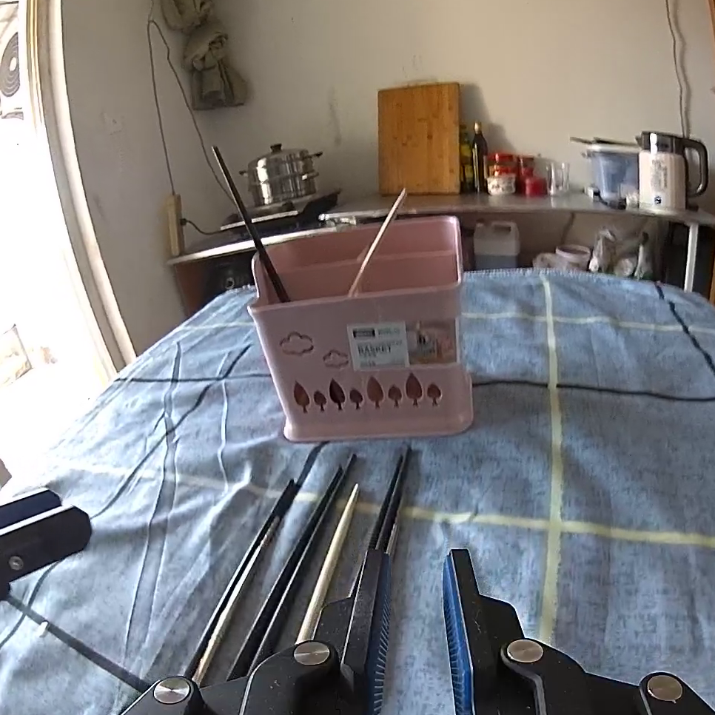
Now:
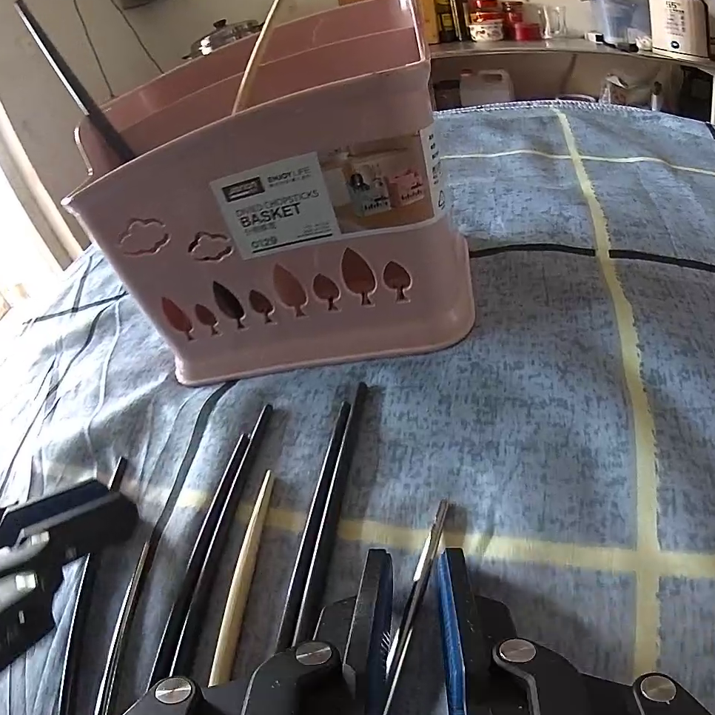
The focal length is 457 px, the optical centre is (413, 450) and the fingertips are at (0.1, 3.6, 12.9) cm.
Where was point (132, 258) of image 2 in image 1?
[285, 356]
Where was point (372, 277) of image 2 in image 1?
[421, 391]
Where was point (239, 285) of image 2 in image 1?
[346, 384]
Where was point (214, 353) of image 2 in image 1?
[317, 423]
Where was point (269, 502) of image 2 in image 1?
[356, 500]
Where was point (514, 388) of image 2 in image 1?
[491, 452]
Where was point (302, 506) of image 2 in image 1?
[376, 502]
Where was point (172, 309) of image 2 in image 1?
[300, 391]
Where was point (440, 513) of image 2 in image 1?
[451, 504]
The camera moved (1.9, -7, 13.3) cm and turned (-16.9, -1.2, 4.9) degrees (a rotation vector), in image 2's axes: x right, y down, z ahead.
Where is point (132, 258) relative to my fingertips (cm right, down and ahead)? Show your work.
Match in image 1: (285, 356)
Lens distortion: too large to triangulate
Estimated depth: about 14.6 cm
Right of the camera: about -11.3 cm
Down from the camera: about -7.7 cm
From the fingertips = (right, down, depth) - fingertips = (-11.3, -7.7, 14.6) - (0.1, 3.6, 12.9) = (-11.4, -11.3, 1.7) cm
Would closing now pinch that exact spot? no
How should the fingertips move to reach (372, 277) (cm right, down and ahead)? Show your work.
Match in image 1: (421, 391)
Lens distortion: small
Without the rotation = (421, 391) rotated by (16.9, 1.2, -4.9) degrees = (420, 243)
Shift in x = 420 - 372 = 48 px
Pixels from centre = 420 - 413 = 7 px
Depth = (focal length * move right - pixels from centre * move ahead) / shift = (457 * 1.9 - 7 * 13.3) / 48 = (868.3 - 93.1) / 48 = 775.2 / 48 = 16.2 cm
Right of the camera: about -1.5 cm
Down from the camera: about -6.4 cm
From the fingertips = (right, down, depth) - fingertips = (-1.5, -6.4, 16.2) - (0.1, 3.6, 12.9) = (-1.6, -10.0, 3.3) cm
Would closing now pinch that exact spot? no
